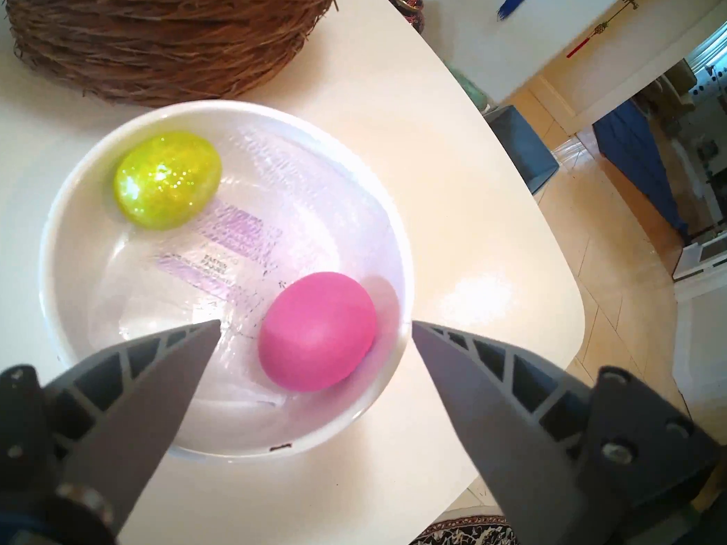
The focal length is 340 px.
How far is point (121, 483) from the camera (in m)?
0.063
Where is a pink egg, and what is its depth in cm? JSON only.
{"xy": [320, 325], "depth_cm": 11.6}
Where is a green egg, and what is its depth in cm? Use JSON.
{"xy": [166, 179], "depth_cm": 12.0}
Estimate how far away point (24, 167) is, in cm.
15.0
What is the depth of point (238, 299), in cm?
15.3
